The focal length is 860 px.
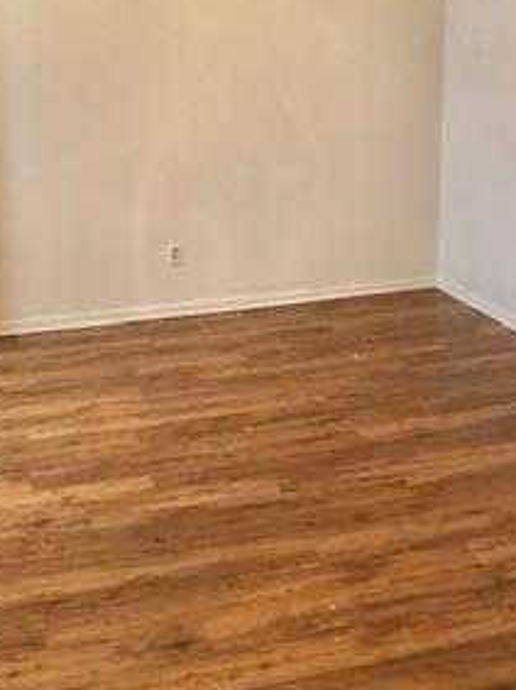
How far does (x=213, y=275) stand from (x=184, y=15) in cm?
135

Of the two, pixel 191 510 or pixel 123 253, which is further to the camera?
pixel 123 253

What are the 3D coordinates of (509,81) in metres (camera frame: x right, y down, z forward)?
(1.22, -1.28, 4.07)

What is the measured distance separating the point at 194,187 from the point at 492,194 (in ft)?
5.01

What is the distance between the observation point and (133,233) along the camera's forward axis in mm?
4342

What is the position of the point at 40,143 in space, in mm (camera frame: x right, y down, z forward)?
(-1071, -994, 4062)

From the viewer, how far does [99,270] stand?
4.36 m

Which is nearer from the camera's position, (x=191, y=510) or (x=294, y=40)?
(x=191, y=510)

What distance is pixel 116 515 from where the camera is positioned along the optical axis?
2.77 m

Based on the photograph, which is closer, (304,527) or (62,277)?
(304,527)

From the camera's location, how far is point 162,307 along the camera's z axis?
4.51 m

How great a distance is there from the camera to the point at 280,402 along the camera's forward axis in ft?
11.6

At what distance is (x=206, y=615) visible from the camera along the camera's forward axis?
2.33 m

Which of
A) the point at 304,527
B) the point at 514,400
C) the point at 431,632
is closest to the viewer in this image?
the point at 431,632

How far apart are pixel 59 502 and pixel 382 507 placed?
40.5 inches

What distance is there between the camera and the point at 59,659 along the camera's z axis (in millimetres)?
2182

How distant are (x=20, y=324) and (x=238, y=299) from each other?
1.15 metres

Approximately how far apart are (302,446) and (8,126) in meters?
2.12

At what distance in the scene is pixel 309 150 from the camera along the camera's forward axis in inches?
176

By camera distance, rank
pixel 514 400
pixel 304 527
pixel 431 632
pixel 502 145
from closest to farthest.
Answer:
pixel 431 632 → pixel 304 527 → pixel 514 400 → pixel 502 145

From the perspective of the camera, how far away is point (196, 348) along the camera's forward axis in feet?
13.4

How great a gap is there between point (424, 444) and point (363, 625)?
103cm

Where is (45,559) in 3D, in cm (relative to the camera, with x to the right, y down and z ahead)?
(-62, 60, 256)
